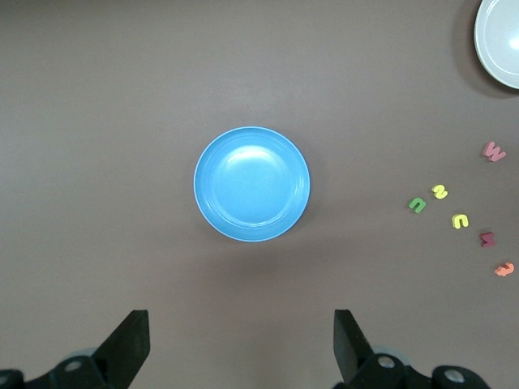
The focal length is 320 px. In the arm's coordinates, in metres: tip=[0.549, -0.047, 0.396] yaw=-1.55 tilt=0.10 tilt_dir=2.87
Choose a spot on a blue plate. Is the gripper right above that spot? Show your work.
Blue plate: pixel (252, 183)
Spot straight below the gripper: (262, 192)
Gap right in the picture: about -0.017 m
Gap up in the picture: about 0.016 m
Picture right, in the arm's axes = (cos(yaw), sin(yaw)) = (cos(-1.55), sin(-1.55)) = (0.021, -1.000)
Picture up, in the arm's axes = (-sin(yaw), cos(yaw)) = (1.000, 0.021)
Move = gap right * picture right + gap up * picture up = -0.017 * (0.021, -1.000) + 0.016 * (1.000, 0.021) = (0.016, 0.017) m
New position = tip + move = (0.549, -0.047) + (0.016, 0.017) = (0.565, -0.030) m
Length of the move = sqrt(0.016^2 + 0.017^2) = 0.023 m
Lined up (within 0.02 m)? 0.023 >= 0.02, so no
